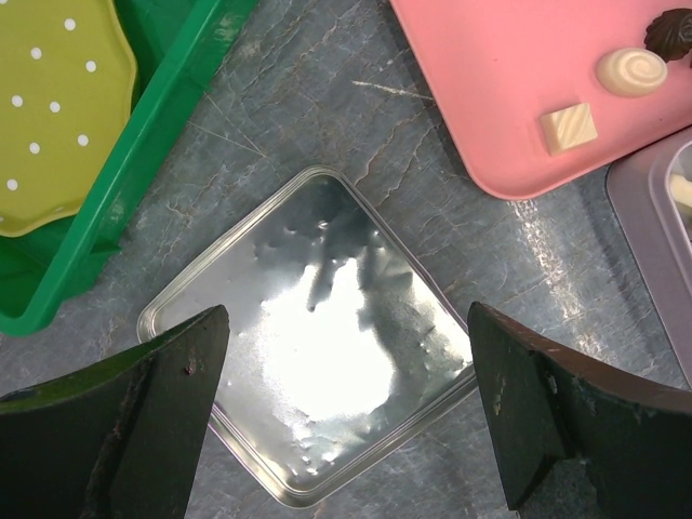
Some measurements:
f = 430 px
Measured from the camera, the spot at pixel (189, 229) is 295 mm away.
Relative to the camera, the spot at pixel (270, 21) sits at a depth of 274 mm.
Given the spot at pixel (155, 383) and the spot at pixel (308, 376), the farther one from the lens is the spot at pixel (308, 376).
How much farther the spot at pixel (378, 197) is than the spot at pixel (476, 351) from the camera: 143 mm.
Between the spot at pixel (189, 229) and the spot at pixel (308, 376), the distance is 133 mm.
